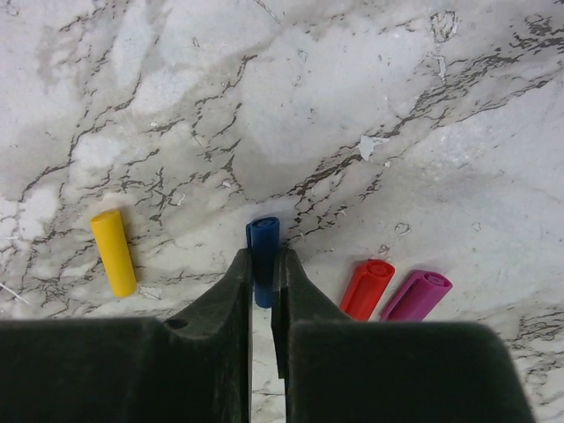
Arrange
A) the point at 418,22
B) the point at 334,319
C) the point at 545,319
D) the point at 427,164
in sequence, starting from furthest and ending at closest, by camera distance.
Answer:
the point at 545,319, the point at 427,164, the point at 418,22, the point at 334,319

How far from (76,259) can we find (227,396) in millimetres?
136

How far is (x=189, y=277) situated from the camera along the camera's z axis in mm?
162

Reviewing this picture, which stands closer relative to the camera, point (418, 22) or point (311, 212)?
point (418, 22)

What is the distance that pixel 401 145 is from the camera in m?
0.124

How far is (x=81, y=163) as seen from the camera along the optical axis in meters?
0.141

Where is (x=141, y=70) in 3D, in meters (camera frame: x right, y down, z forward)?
(-0.050, -0.050, 0.122)

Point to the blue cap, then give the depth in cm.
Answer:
[263,238], 13.7 cm

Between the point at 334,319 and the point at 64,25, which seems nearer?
the point at 334,319

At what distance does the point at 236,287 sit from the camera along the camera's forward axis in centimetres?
9.9

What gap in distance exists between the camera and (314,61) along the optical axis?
0.376 feet

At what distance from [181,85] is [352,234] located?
0.086 meters

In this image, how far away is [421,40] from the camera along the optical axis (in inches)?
4.27

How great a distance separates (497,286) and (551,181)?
0.161 feet

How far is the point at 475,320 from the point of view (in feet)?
0.514

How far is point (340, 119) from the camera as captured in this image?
0.122 metres

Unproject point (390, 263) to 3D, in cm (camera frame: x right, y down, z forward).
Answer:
(4.6, 2.1, 14.7)

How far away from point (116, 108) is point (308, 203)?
81 mm

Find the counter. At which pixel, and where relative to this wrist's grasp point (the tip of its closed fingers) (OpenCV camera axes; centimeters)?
(397,132), offset (4.7, -4.7, -2.7)
